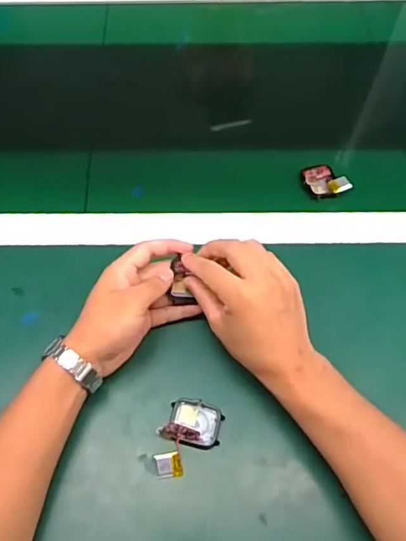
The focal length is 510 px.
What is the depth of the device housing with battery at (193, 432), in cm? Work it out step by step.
Edge pixels: (180, 398), (180, 476)
Physical span ≈ 6.9 cm
Span in the image = 476 - 398 = 78 px
Distance from the camera = focal length * physical span / span in the image = 510 * 6.9 / 78 = 45.1 cm
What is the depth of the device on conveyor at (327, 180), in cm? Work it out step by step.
Edge pixels: (302, 182), (351, 182)
Physical span ≈ 5.7 cm
Span in the image = 351 - 302 = 49 px
Distance from the camera = focal length * physical span / span in the image = 510 * 5.7 / 49 = 59.3 cm
